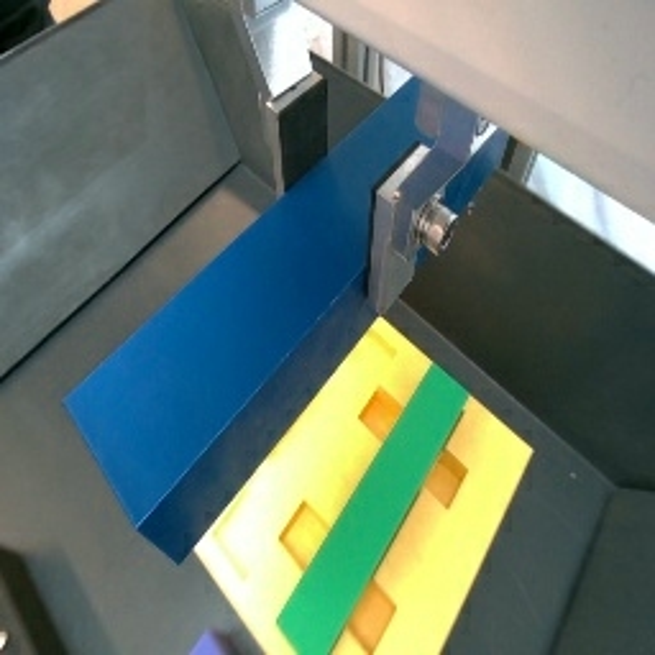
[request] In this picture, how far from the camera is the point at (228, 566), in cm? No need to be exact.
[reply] About 31 cm
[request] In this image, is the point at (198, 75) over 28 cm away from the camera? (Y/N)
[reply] Y
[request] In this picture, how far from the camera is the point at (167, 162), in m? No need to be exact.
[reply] About 0.52 m
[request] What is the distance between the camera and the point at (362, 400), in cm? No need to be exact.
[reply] About 37 cm
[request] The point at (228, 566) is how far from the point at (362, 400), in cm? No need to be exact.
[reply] About 15 cm
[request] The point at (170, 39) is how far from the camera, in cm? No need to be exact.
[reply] About 52 cm
